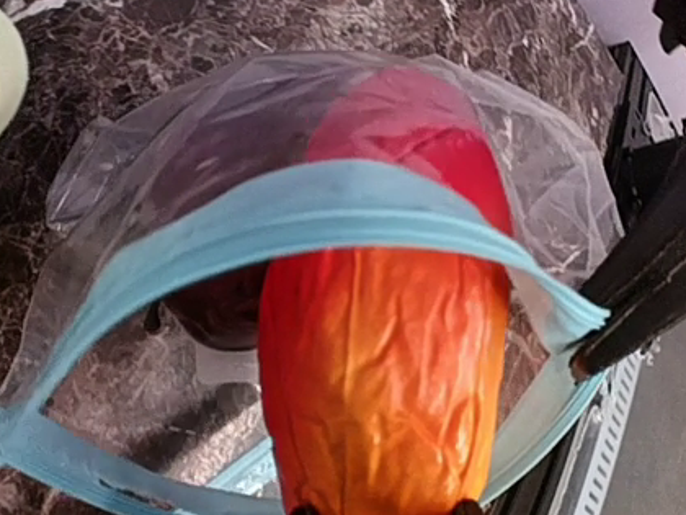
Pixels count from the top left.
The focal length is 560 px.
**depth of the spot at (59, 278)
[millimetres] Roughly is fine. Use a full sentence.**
The spot at (59, 278) is at a depth of 176mm.

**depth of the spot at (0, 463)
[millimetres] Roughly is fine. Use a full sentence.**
The spot at (0, 463) is at a depth of 148mm.

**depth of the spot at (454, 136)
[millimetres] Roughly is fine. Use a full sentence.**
The spot at (454, 136) is at a depth of 96mm.

